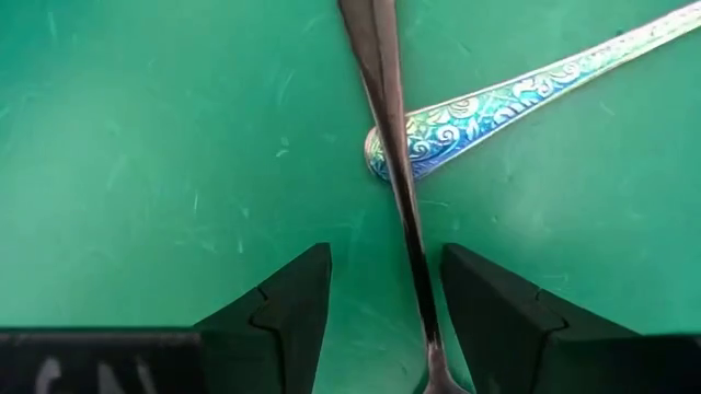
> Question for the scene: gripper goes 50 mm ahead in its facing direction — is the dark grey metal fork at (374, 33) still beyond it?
nope
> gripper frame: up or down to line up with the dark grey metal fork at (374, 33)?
up
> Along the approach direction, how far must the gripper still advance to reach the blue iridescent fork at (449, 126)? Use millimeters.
~9 mm
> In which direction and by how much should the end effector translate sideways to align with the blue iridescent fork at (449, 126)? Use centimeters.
1.8 cm right
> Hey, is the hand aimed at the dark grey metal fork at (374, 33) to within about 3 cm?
nope
